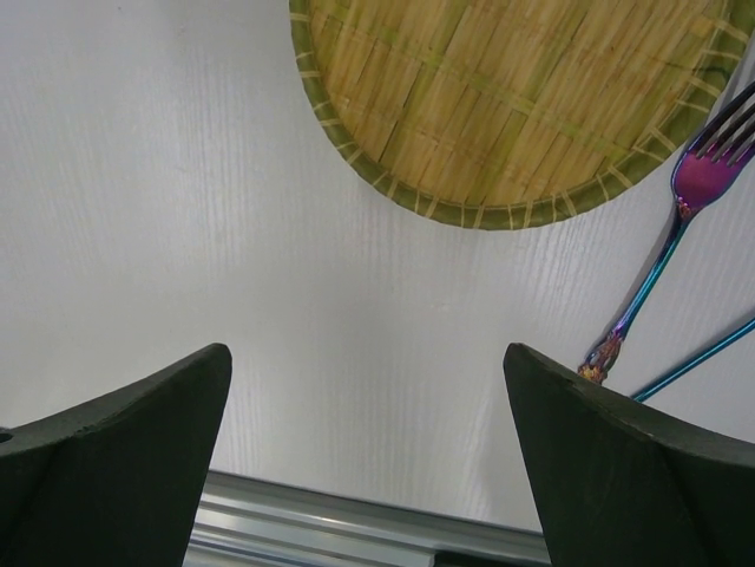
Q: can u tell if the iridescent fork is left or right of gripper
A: right
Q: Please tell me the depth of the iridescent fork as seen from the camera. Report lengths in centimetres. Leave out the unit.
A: 20.5
